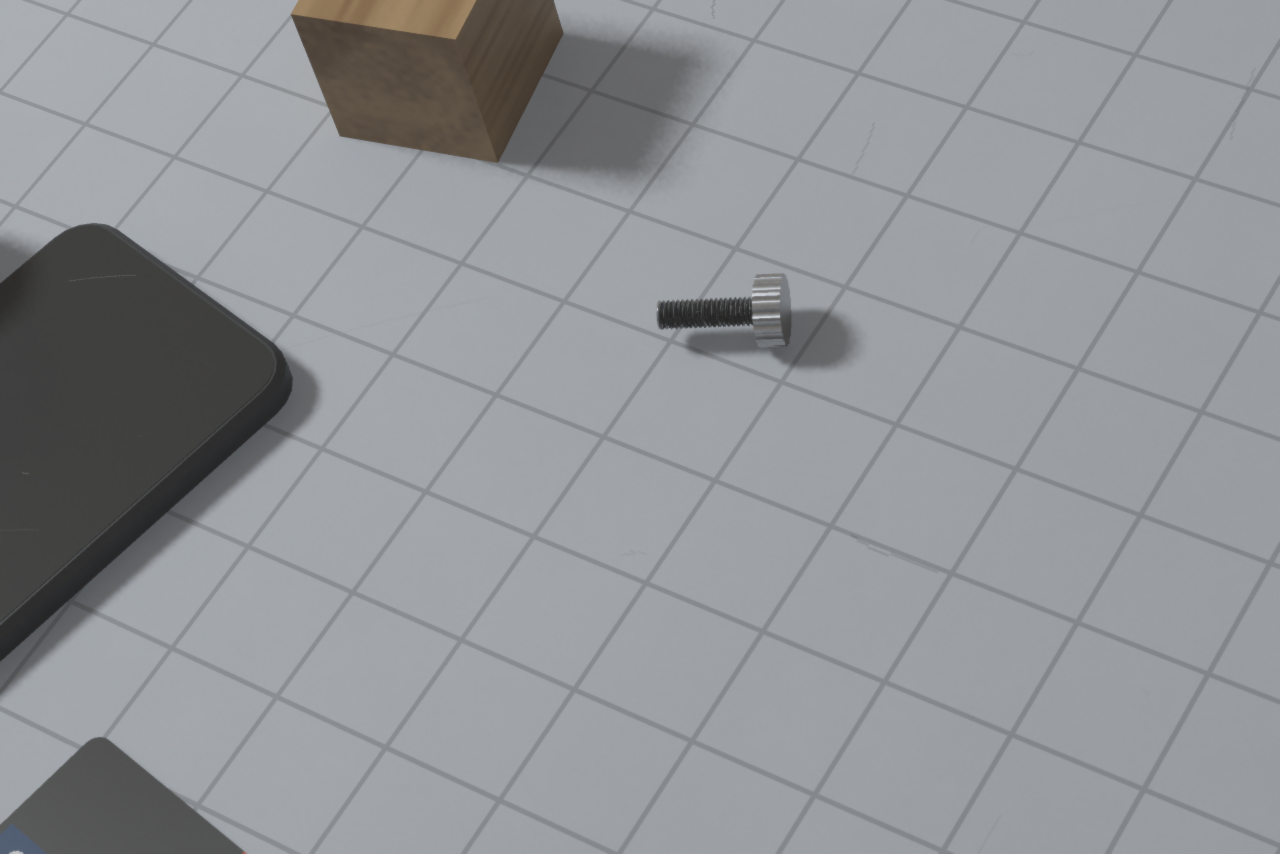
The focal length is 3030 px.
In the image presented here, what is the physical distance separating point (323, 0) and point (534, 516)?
122 millimetres

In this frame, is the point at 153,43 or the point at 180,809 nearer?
the point at 180,809

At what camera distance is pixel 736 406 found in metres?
0.591

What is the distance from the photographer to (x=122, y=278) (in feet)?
2.070

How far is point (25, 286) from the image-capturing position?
63.5 centimetres

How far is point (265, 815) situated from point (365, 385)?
9.8 cm

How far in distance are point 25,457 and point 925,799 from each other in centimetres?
19.8

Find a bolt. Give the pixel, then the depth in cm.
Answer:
[735,311], 59.3 cm

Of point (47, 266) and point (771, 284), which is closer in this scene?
point (771, 284)

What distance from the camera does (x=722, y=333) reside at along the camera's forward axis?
0.602 metres

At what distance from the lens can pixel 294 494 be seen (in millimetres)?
599

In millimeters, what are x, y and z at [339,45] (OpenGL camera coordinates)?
(-62, 79, -628)

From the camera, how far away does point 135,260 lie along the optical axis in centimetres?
63.3

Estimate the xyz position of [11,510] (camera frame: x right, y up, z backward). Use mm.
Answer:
(-124, -17, -599)

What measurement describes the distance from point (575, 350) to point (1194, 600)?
13.7 cm

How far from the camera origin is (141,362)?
61.6 cm

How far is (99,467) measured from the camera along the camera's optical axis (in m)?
0.602

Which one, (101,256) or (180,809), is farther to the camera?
(101,256)
